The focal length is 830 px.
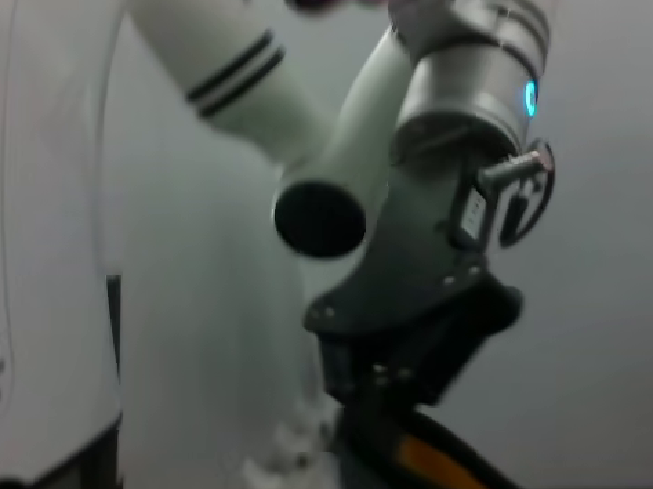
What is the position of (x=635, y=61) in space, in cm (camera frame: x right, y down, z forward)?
(25.8, -15.3, 71.2)

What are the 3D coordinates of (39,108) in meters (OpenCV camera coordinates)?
(-0.114, -0.054, 0.331)

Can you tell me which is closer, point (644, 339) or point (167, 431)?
point (644, 339)

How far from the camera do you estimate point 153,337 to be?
208.9 centimetres

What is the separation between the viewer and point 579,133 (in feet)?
2.395

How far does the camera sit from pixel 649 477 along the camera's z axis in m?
0.745

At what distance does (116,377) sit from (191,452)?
2087mm

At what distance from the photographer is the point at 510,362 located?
767 millimetres

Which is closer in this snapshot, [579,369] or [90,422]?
[90,422]

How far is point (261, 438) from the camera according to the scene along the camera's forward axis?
2507 millimetres

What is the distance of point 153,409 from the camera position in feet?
7.232

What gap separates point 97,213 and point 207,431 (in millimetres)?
2095

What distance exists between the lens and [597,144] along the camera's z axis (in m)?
0.727

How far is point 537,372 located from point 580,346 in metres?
0.044

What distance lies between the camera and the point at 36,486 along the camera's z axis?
0.295 meters

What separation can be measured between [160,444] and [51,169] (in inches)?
79.91

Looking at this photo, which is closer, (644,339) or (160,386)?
(644,339)

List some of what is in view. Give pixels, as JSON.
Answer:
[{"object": "towel", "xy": [445, 470]}]
